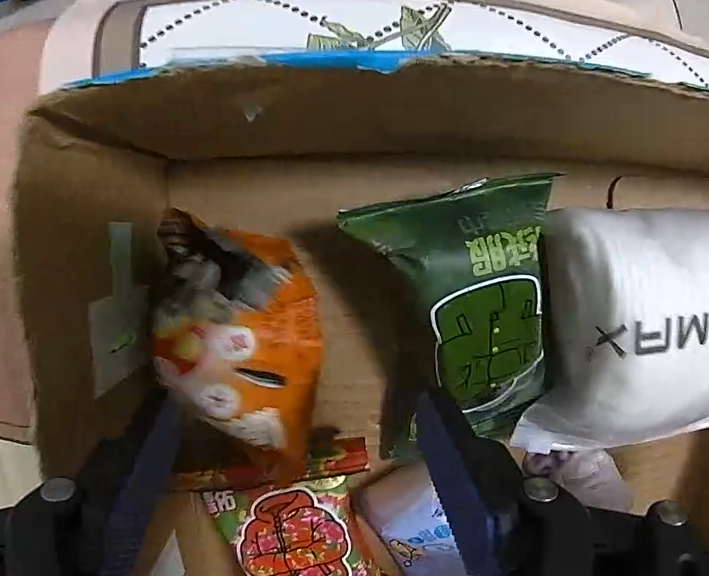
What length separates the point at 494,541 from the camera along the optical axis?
7.1 centimetres

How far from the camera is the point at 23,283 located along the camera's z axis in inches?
3.56

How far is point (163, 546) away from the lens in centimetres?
16.8

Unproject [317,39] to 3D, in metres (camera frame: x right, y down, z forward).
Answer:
(-0.014, -0.108, 0.188)

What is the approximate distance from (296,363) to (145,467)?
0.250ft

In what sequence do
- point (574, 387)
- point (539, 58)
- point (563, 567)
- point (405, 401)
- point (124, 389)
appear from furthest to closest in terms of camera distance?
point (405, 401) > point (574, 387) > point (124, 389) > point (539, 58) > point (563, 567)

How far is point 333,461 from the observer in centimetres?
17.8

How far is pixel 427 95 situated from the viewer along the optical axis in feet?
0.350

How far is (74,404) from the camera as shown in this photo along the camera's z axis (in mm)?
114

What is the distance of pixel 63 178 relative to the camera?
104 mm

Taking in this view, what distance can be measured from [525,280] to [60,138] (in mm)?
145

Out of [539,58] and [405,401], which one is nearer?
[539,58]

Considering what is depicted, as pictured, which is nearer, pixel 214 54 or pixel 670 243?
pixel 670 243

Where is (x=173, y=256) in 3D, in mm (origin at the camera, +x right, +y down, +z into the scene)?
(-65, -11, 164)

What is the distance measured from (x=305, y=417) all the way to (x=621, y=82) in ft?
0.479

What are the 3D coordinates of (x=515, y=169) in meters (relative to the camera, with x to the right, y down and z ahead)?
(0.071, -0.051, 0.195)

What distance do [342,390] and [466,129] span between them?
0.123 metres

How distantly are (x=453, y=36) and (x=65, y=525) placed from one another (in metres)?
0.223

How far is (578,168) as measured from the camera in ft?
0.653

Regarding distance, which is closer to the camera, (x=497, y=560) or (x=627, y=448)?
(x=497, y=560)

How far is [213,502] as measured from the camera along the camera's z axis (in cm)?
17.7

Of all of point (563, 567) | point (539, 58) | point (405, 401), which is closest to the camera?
point (563, 567)

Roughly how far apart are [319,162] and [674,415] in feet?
0.624
